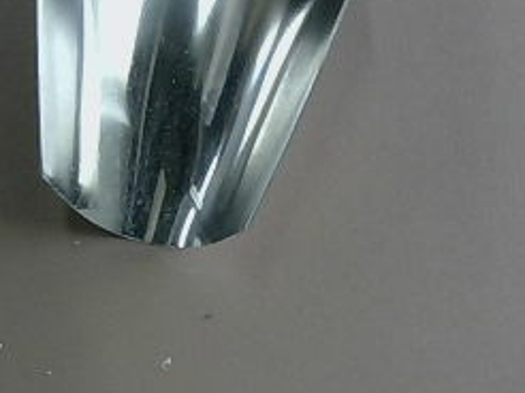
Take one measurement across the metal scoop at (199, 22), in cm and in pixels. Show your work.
True span ≈ 9.0 cm
Endpoints: (39, 22), (336, 22)
Span in pixels = 336 − 39 = 297 px
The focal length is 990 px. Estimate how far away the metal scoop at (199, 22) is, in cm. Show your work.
Depth = focal length × true span / span in pixels = 990 × 9.0 / 297 = 30.0 cm
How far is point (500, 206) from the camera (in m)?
0.335
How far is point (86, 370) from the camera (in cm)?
33.5
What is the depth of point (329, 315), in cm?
33.5
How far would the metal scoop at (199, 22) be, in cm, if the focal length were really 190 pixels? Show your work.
Depth = focal length × true span / span in pixels = 190 × 9.0 / 297 = 5.8 cm
